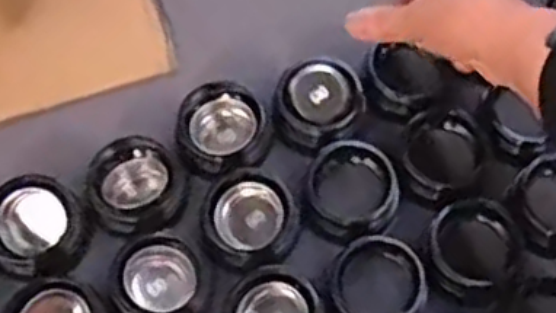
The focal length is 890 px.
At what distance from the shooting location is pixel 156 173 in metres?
0.642

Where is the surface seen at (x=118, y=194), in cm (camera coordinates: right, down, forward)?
(-10.9, 2.6, 62.8)

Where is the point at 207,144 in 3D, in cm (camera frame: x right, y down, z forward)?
(-5.1, -0.9, 65.3)

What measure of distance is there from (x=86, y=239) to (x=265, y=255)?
0.402ft

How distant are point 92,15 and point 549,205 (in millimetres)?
371

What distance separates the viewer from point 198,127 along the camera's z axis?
0.636 meters

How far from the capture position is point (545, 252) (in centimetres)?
60.7

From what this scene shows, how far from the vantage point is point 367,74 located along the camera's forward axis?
0.647 m

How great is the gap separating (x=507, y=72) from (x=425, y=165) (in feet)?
0.487

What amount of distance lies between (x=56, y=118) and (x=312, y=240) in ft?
0.692

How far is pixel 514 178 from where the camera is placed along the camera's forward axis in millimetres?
627

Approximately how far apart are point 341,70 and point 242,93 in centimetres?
7.4

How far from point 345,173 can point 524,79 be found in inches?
6.41

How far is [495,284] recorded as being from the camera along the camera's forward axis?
59.8 cm

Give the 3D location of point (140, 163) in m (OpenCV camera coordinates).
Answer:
(-0.095, 0.005, 0.630)

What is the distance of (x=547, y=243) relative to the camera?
60.4 cm

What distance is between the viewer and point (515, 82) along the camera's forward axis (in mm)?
508

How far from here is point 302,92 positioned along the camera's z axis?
25.29 inches
